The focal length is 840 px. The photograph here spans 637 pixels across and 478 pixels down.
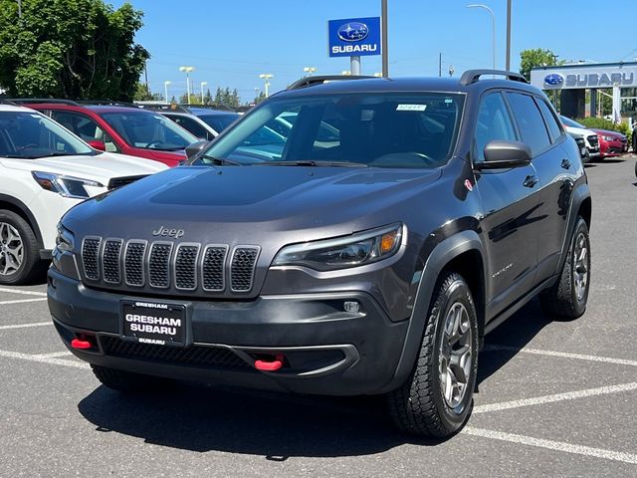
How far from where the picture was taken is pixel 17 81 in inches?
1129

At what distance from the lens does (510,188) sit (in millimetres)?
4844

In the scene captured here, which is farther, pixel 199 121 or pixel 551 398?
pixel 199 121

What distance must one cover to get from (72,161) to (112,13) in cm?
2287

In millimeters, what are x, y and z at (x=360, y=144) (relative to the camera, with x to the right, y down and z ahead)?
(239, -531, 4719)

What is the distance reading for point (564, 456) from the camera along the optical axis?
385 centimetres

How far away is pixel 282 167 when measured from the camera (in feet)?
14.9

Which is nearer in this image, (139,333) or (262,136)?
(139,333)

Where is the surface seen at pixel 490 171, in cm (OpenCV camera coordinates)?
(96, -37, 466)

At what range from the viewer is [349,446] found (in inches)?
157

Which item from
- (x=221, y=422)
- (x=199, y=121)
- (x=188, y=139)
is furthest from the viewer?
(x=199, y=121)

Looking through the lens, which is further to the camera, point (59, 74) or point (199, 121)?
point (59, 74)

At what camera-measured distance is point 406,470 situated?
370cm

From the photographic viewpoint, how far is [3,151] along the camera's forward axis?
8344 millimetres

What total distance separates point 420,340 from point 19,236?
5.29m

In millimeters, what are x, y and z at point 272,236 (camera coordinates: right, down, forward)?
(-193, -10, 3479)

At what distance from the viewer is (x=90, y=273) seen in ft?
12.5

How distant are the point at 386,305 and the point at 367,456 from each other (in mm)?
825

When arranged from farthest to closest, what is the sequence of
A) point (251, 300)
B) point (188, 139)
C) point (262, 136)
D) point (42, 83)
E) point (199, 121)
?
point (42, 83)
point (199, 121)
point (188, 139)
point (262, 136)
point (251, 300)

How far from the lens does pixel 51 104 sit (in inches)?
452

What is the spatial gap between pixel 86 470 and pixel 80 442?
13.6 inches

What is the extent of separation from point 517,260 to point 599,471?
1501mm

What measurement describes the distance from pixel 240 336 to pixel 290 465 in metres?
0.73
